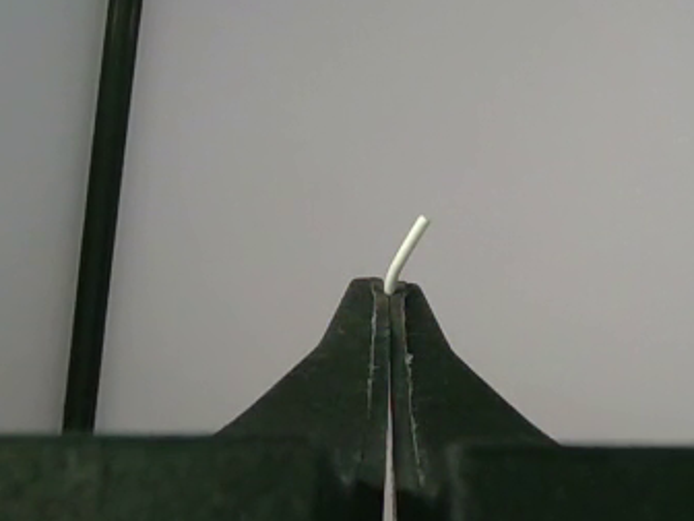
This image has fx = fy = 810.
> How much further from the lens than pixel <461, 54> is pixel <180, 85>, in centimeters? Answer in JSON.
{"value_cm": 21.8}
> Estimate how far from the lens pixel <335, 164> is. I need it in centimeters. Answer in JSON.
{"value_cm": 84.1}
> Find how much deeper pixel <360, 185> is than pixel <436, 352> in this image. I need it in centimeters. Answer in JSON.
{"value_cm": 71.9}
> what's the gap in depth from pixel <684, 32> to pixel <529, 410>
I need it in centimeters. Answer in JSON.
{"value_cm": 9.7}
